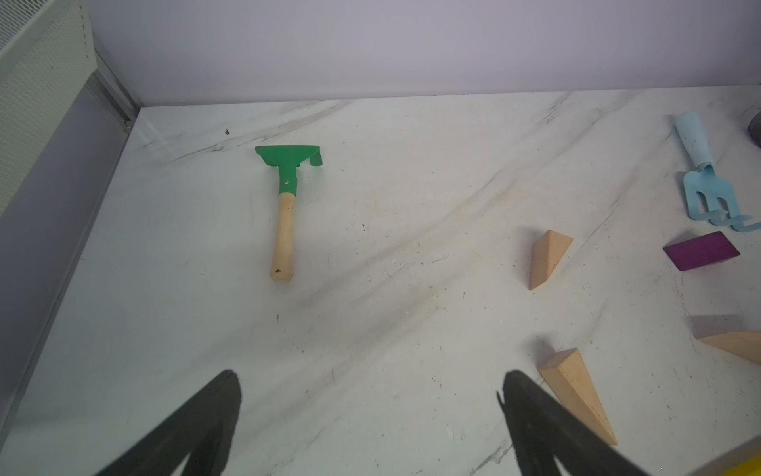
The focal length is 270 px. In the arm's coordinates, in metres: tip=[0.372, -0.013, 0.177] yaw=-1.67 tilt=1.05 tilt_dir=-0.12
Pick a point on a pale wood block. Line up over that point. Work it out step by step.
Pale wood block: pixel (564, 372)
Spot straight below the gripper: (365, 406)
Error right in the image ≈ 0.164 m
Error up in the image ≈ 0.021 m
Image right, in the arm's axes = (cos(yaw), sin(yaw)) = (cos(-1.67), sin(-1.67)) = (-0.099, -0.995)
Image up, in the arm's axes = (-sin(yaw), cos(yaw)) = (0.995, -0.099)
Move = error right × image right + error up × image up = 0.164 × (-0.099, -0.995) + 0.021 × (0.995, -0.099) = (0.005, -0.165) m
Target = tip + move = (0.372, -0.013) + (0.005, -0.165) = (0.377, -0.178) m
Distance to move = √(0.005² + (-0.165)²) = 0.165 m
Lined up already (within 0.02 m)? 0.165 ≥ 0.02, so no
